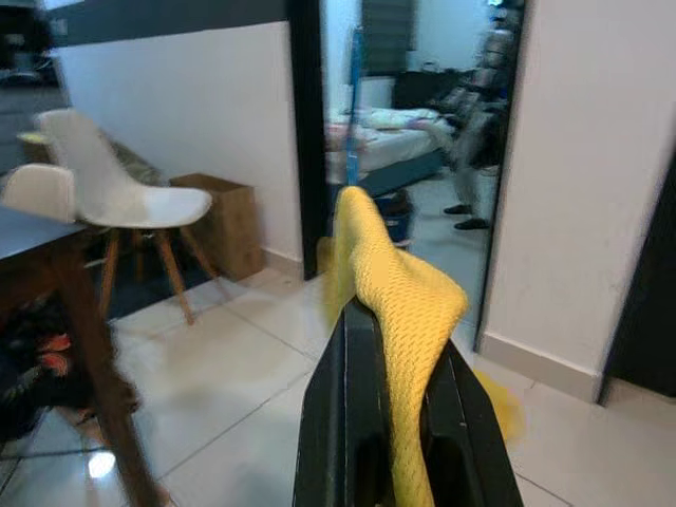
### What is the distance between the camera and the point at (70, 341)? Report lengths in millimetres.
656 millimetres.

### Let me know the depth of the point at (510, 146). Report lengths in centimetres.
106 centimetres.

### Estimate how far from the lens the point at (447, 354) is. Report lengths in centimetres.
7 centimetres.

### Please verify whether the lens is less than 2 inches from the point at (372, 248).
No.

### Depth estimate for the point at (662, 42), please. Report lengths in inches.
32 inches.

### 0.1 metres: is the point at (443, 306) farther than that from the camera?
No.

